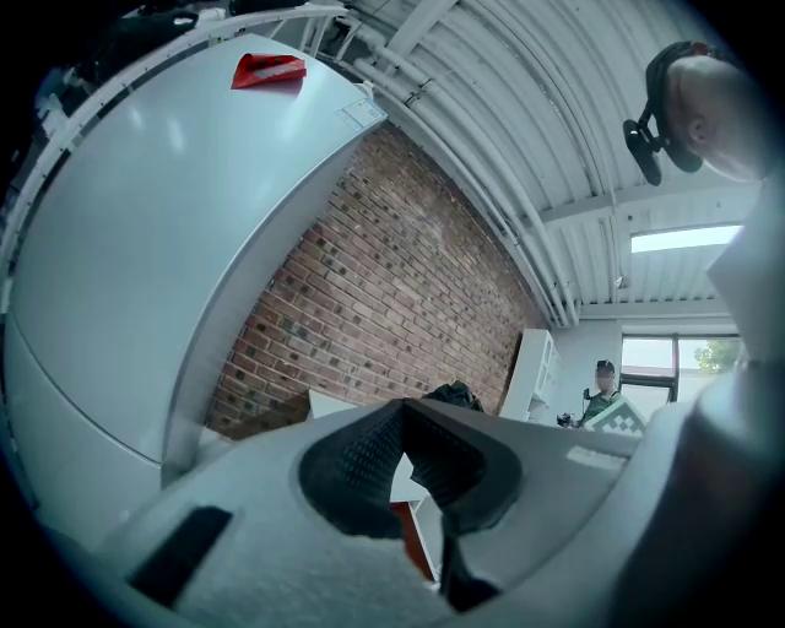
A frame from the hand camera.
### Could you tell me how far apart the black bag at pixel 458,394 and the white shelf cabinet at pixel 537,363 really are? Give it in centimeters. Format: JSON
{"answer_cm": 184.2}

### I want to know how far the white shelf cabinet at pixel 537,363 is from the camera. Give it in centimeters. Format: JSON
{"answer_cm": 150.7}

